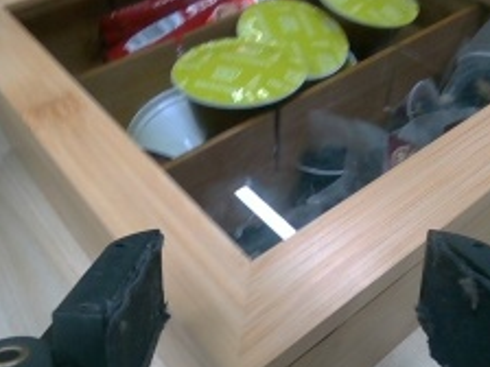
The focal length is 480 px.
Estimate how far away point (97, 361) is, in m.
0.067
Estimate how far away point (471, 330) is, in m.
0.079
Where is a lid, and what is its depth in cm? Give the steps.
Pixel: (281, 20)
Opposite edges: (251, 6), (344, 60)
Size in pixels = √((344 − 251)² + (60 − 6)²) = 108 px
True size ≈ 5.2 cm
Distance from the camera = focal length × true size ÷ size in pixels = 480 × 5.2 ÷ 108 = 23.1 cm
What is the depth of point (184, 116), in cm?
21.0
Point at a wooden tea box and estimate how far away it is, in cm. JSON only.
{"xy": [292, 315], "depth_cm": 11.2}
